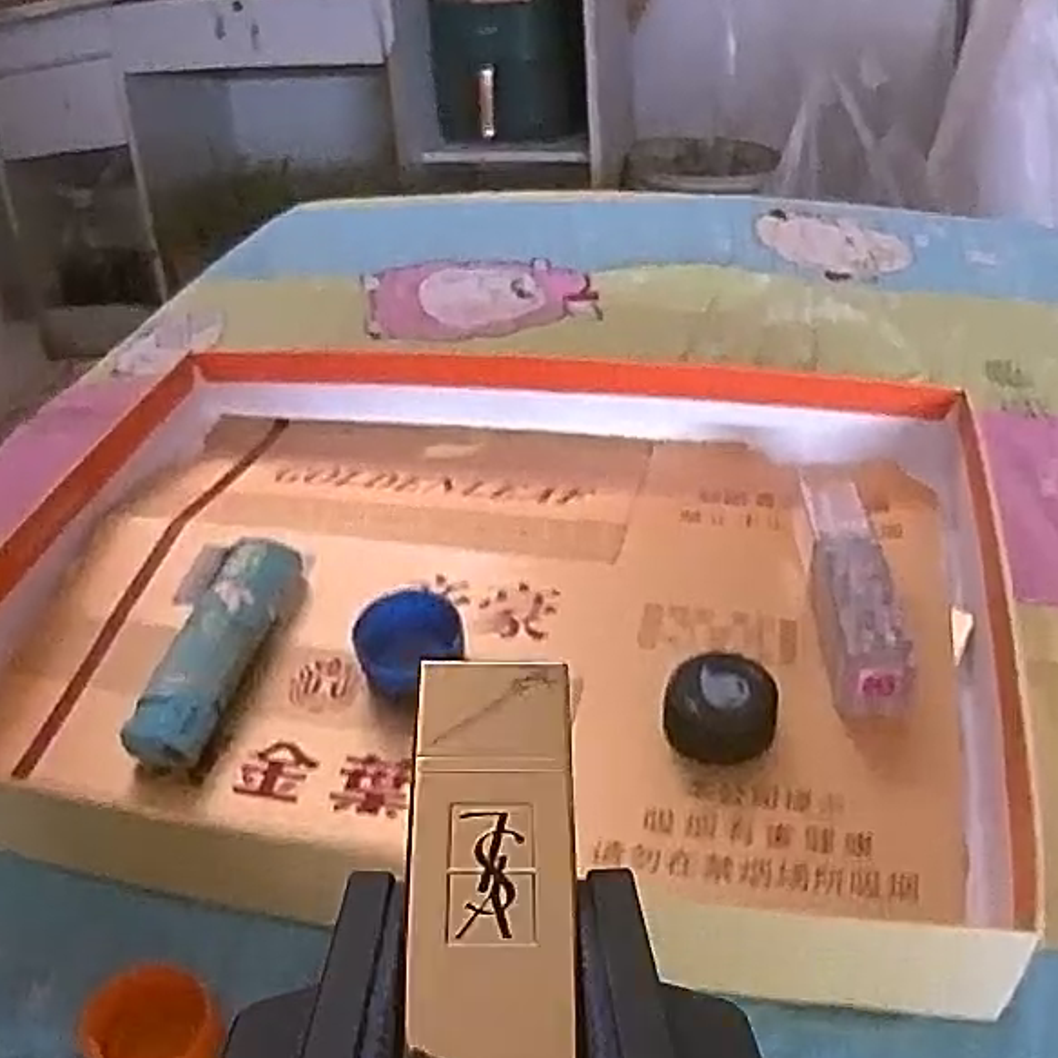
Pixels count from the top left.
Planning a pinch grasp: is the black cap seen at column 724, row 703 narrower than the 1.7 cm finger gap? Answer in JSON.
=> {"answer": false}
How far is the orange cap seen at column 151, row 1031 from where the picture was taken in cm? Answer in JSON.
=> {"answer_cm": 22.4}
